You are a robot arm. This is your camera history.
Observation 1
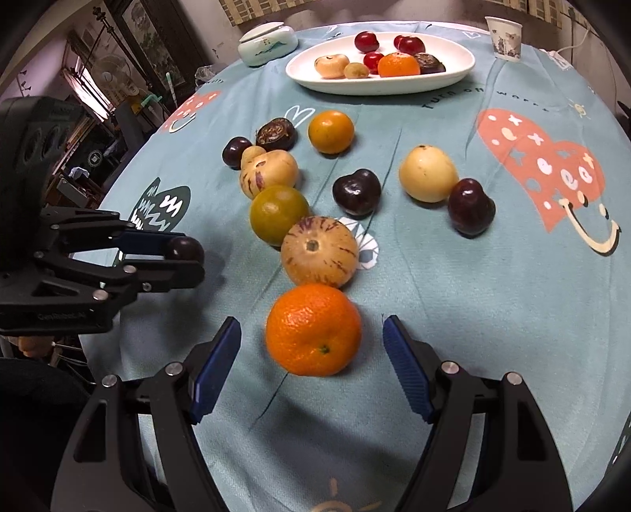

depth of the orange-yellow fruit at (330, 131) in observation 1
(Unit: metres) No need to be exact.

0.17

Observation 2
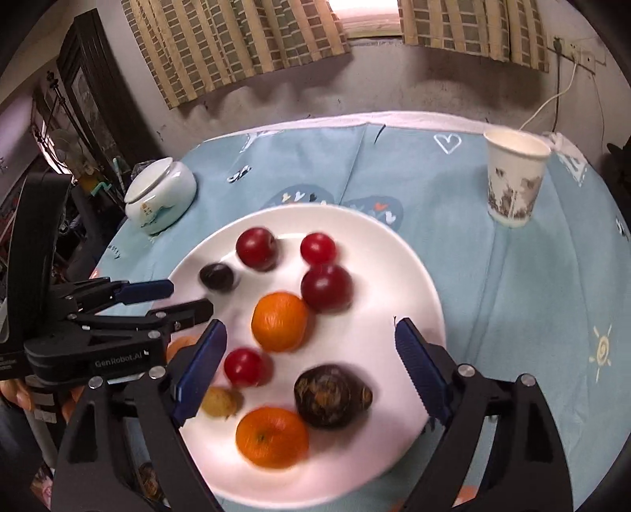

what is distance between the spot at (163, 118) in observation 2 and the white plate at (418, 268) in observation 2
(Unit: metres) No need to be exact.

1.51

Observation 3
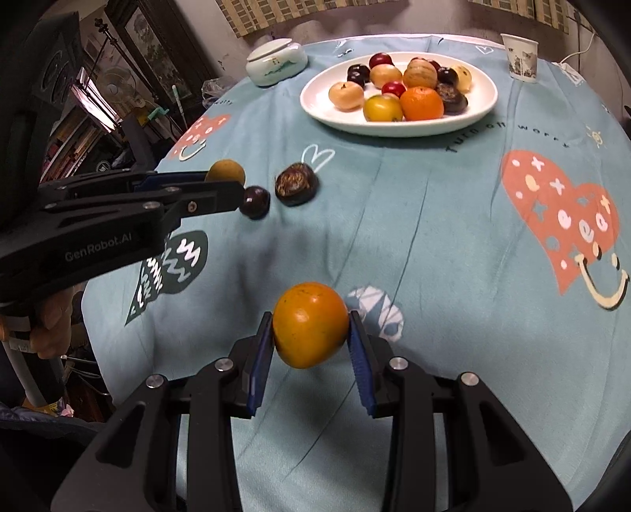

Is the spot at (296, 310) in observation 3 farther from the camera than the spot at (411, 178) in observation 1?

no

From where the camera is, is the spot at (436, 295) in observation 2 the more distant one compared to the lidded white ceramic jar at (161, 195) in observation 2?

no

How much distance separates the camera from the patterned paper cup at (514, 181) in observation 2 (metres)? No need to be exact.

0.15

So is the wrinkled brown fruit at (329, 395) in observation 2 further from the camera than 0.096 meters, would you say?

yes

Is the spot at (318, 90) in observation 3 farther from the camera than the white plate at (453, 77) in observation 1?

yes

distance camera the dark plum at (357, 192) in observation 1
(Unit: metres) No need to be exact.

0.14

